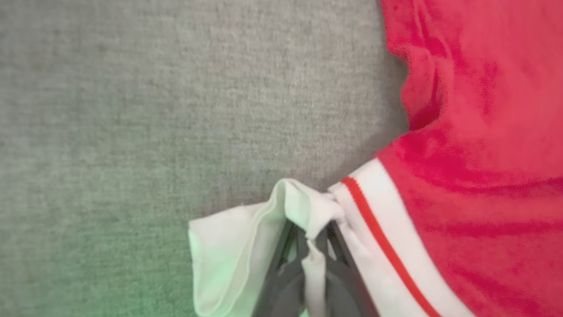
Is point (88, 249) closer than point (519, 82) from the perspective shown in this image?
Yes

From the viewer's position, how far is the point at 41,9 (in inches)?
3.86

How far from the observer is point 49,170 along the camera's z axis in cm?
9.6

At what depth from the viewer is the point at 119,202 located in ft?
0.324

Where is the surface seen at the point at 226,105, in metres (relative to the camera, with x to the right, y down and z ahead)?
(-0.018, -0.017, 0.105)

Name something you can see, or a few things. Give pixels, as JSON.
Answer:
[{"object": "white sleeve", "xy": [227, 256]}]

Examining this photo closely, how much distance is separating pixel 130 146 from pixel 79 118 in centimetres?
1.7

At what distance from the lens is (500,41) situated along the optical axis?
0.457 feet

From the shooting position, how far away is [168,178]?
0.101 m

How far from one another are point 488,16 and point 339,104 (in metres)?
0.091

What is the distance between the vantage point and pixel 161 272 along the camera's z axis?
10.0 cm

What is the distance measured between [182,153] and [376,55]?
7.7 centimetres

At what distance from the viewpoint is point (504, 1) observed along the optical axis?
0.453 feet

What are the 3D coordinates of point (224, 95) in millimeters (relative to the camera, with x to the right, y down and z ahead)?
(-19, -20, 105)

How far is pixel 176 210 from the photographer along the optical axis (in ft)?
0.331

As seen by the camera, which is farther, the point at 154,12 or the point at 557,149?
the point at 557,149

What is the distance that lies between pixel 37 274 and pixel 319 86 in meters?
0.106
